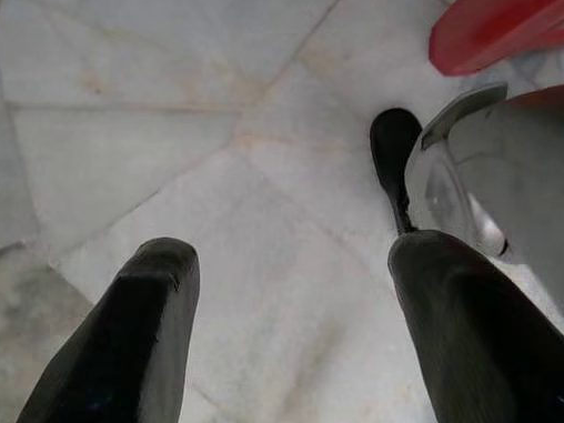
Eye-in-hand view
Query: Estimate the camera's range to pixel 400,122.
Result: The depth is 59.9 centimeters.
Query: Compute the depth of pixel 231,288 in camera coordinates.
Result: Looks like 66.4 centimeters.
Query: how far pixel 400,122 from pixel 432,168
Result: Roughly 29.6 centimeters in a straight line.
